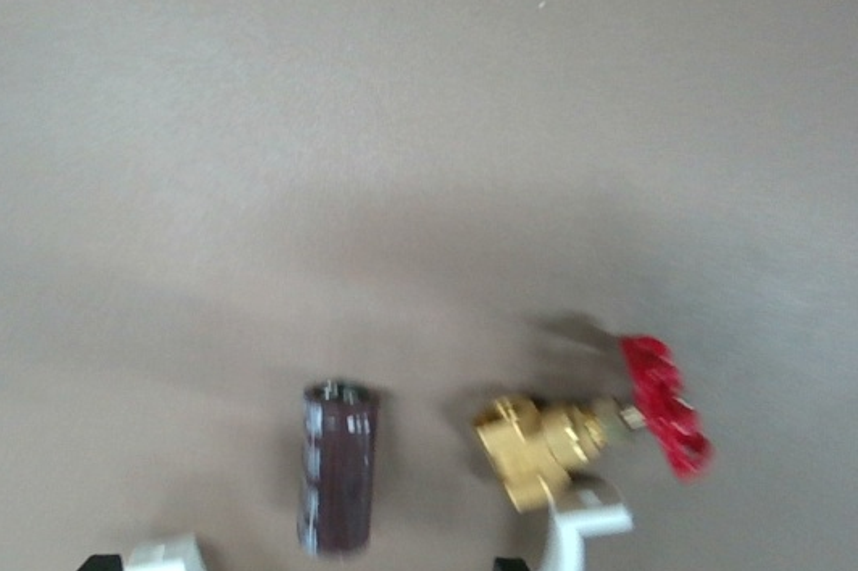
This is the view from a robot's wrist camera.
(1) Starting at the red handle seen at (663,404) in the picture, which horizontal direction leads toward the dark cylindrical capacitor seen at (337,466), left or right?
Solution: Left.
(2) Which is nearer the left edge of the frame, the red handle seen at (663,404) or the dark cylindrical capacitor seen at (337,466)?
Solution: The dark cylindrical capacitor.
